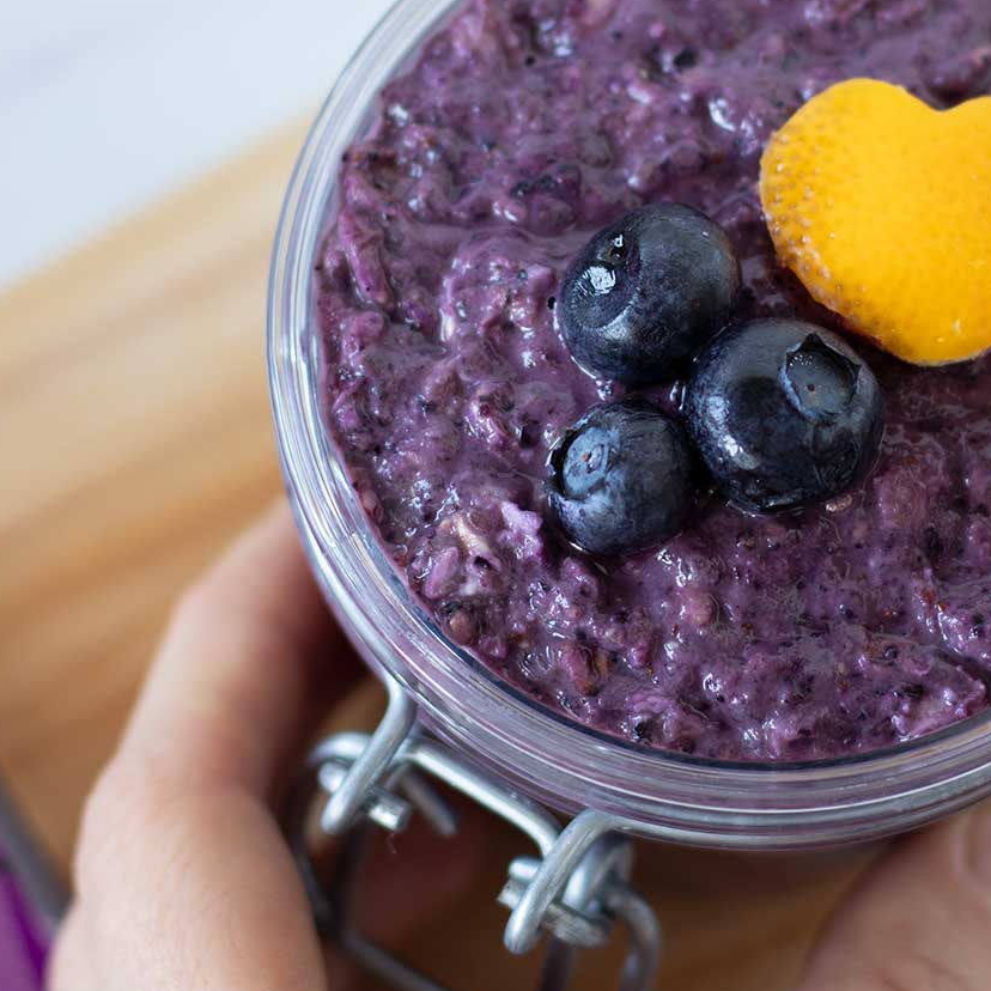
Could you estimate how far the clip-top glass jar seen at (x=680, y=786) is from the camera? Answer in metres. Number only.

0.242

Grasp planning: width of the blueberry seen at (x=783, y=413)? Answer in metres. Number only.

0.017

Give me the depth of the purple blueberry oatmeal seen at (x=691, y=132). Answer in metres. Number only.

0.258

